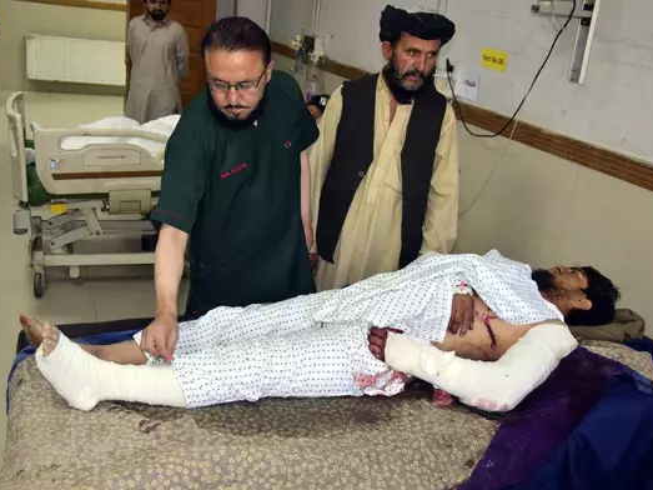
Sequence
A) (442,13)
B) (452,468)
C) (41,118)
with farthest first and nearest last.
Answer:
(41,118) > (442,13) > (452,468)

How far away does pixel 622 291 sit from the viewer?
7.70 ft

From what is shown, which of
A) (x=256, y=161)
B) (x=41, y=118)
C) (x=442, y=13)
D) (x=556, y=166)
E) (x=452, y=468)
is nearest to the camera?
(x=452, y=468)

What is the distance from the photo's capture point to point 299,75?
4865 mm

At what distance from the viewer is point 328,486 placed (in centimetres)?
146

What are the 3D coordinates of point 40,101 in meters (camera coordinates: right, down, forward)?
(-3.12, -1.56, 7.93)

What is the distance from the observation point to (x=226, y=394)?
5.41ft

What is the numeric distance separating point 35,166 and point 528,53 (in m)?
2.10

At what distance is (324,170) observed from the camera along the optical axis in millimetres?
2475

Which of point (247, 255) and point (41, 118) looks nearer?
point (247, 255)

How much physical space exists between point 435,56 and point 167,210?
3.35 feet

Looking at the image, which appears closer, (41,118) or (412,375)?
(412,375)

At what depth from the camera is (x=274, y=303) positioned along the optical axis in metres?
2.06

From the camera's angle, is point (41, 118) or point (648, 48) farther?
point (41, 118)

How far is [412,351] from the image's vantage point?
5.65 feet

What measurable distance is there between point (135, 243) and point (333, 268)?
1871mm

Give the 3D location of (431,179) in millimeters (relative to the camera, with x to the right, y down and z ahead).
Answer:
(351, -220, 2425)

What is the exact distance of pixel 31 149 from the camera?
3.40m

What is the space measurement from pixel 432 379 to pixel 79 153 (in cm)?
202

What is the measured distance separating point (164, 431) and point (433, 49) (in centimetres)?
138

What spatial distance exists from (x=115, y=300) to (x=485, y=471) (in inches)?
89.8

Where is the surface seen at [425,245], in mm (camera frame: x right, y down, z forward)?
(340, 2, 2497)

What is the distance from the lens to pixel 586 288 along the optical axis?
2098mm
